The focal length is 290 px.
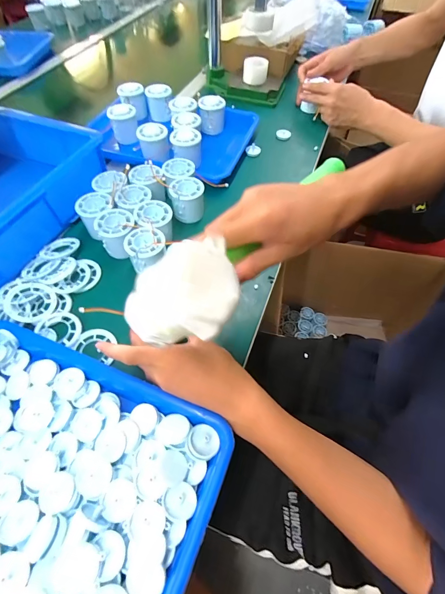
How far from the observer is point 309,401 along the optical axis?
1.550 feet

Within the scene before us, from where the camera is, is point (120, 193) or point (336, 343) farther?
point (336, 343)

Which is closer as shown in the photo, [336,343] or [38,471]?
[38,471]

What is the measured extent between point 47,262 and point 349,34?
1.090 m

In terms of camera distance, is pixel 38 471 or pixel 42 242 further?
pixel 42 242

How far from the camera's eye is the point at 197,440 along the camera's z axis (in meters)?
0.296

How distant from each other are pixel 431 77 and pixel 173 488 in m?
0.947

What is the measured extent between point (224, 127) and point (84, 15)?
0.839 m

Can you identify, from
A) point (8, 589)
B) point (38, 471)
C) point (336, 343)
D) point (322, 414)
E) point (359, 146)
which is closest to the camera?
point (8, 589)

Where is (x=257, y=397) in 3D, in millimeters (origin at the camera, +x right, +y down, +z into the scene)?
(35, 102, 299)

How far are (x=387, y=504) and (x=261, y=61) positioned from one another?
34.67 inches

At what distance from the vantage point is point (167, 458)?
28.6 centimetres

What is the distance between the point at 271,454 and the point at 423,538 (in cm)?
14.5

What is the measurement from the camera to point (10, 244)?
44.2 centimetres

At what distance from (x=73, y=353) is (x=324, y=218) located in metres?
0.309

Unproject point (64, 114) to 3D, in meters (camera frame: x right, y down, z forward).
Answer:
(-0.920, -1.062, 1.711)

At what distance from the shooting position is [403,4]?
1157mm

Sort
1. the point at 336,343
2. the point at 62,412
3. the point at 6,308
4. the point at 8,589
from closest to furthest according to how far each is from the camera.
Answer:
1. the point at 8,589
2. the point at 62,412
3. the point at 6,308
4. the point at 336,343

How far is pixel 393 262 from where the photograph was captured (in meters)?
0.902

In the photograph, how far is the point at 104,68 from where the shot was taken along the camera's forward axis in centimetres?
113.1

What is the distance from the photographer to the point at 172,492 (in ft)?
0.886

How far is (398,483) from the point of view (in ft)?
0.993

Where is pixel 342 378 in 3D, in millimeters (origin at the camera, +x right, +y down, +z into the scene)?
(198, 134, 486)
